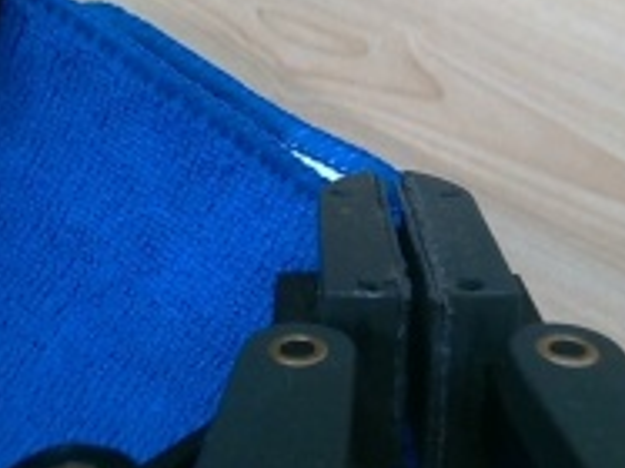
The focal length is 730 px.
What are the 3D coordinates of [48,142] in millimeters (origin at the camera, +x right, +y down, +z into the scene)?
(-50, -18, 139)

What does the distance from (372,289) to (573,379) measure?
21 millimetres

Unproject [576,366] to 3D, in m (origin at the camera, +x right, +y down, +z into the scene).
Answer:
(0.024, 0.012, 0.066)

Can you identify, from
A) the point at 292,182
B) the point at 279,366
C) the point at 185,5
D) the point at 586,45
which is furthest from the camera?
the point at 185,5

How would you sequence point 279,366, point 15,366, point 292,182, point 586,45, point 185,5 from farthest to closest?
point 185,5
point 586,45
point 15,366
point 292,182
point 279,366

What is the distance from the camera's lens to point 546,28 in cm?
19.4

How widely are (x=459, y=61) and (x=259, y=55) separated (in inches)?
2.17

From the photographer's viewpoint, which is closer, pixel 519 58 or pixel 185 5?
pixel 519 58

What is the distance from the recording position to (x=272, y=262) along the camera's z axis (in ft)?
0.386

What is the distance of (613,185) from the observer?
6.64 inches

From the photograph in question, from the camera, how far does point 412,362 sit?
80 mm

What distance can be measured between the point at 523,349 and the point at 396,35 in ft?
0.480

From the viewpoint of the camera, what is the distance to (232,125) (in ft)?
0.422

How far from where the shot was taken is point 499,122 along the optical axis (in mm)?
181

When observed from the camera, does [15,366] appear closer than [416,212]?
No

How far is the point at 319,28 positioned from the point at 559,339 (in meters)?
0.151

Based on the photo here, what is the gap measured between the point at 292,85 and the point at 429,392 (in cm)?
13.2

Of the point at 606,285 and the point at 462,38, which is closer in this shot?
the point at 606,285

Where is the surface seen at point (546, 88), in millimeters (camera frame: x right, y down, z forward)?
(60, -38, 184)

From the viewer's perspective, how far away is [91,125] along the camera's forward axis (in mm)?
136

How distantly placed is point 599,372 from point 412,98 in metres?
0.132

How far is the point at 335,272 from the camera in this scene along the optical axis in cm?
7.6

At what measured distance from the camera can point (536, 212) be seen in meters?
0.168
